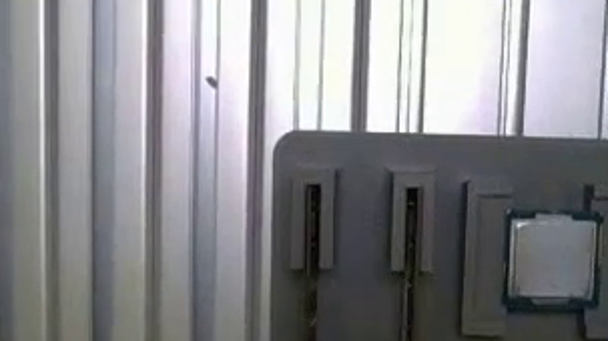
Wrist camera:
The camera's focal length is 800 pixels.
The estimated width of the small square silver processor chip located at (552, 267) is 3 cm.
